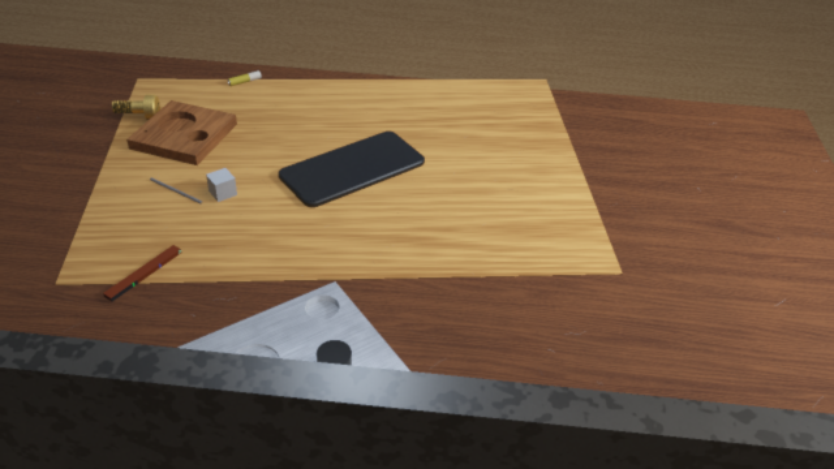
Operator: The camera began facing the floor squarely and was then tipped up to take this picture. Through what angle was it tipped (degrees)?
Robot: 50
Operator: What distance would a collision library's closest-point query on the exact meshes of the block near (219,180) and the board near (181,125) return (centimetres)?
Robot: 5.2
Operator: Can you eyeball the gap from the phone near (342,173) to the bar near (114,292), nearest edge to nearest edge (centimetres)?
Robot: 14.0
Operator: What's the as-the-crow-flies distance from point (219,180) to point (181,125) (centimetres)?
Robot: 15.4
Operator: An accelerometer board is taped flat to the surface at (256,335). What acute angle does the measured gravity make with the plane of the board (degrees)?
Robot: 90
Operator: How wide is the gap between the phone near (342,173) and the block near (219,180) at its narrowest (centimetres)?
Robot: 5.2
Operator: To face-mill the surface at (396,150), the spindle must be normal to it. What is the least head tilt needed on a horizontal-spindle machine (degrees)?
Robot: 90
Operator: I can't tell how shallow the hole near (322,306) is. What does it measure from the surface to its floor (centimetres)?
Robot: 0.8
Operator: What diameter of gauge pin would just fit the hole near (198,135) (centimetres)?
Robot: 2.4
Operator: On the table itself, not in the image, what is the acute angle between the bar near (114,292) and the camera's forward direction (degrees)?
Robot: 32
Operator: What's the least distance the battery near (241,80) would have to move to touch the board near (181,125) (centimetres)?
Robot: 7.6
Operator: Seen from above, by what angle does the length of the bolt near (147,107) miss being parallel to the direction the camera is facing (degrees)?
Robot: 85
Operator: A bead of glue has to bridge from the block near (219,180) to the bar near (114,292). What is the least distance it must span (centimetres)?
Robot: 8.3
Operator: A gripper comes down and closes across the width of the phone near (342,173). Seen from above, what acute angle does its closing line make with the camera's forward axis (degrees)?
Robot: 36
